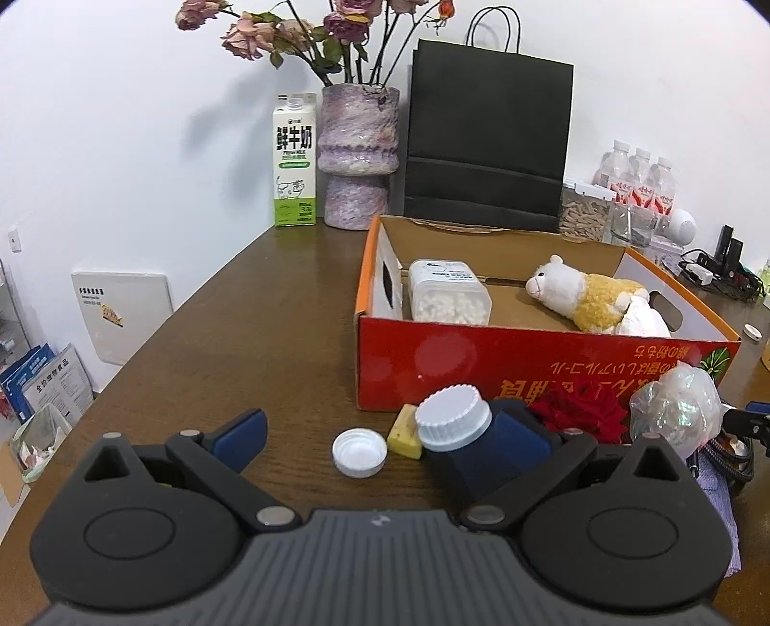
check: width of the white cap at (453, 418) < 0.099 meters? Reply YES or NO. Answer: YES
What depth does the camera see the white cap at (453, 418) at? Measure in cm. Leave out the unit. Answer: 17.5
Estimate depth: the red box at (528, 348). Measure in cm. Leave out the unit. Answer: 19.6
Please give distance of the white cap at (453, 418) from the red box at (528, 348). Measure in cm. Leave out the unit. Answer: 6.2
